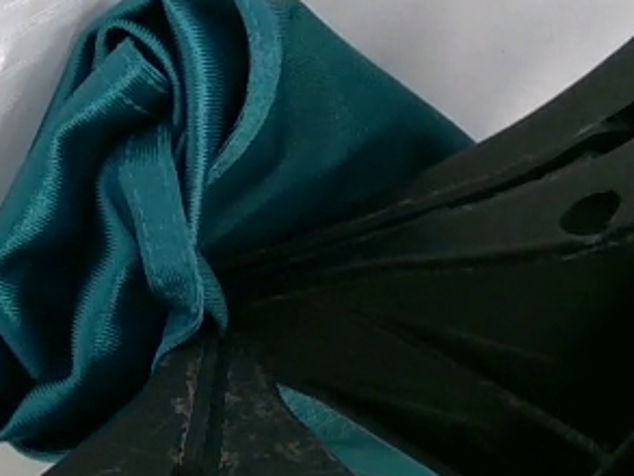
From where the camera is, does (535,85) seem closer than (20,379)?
No

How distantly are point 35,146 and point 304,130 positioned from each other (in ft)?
0.162

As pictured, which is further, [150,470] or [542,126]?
[542,126]

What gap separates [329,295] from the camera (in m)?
0.144

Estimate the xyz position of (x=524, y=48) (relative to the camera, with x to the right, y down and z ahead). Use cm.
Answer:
(5.4, -5.0, 22.7)

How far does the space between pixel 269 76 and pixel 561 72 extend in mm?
129

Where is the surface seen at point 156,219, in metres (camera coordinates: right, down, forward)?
(-0.025, -0.003, 0.132)

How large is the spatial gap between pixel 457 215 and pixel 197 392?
5.3cm

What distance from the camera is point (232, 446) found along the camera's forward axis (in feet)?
0.294

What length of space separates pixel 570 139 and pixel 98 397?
0.282 ft

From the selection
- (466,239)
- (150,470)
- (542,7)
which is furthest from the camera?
(542,7)

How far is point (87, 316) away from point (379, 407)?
5.5 cm

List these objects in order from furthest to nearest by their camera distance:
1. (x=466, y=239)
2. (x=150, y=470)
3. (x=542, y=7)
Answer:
(x=542, y=7) → (x=466, y=239) → (x=150, y=470)

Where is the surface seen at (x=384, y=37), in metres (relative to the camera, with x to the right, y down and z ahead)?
(0.014, -0.044, 0.189)

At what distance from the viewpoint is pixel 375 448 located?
0.191m

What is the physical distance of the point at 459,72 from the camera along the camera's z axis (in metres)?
0.212

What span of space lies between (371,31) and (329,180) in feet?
0.132

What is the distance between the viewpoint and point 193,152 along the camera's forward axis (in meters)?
0.134

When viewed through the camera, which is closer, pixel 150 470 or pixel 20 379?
pixel 150 470

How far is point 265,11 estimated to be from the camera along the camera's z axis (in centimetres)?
14.0

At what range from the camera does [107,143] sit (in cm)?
13.7

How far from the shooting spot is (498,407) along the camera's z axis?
145mm

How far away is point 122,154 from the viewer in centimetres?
13.7
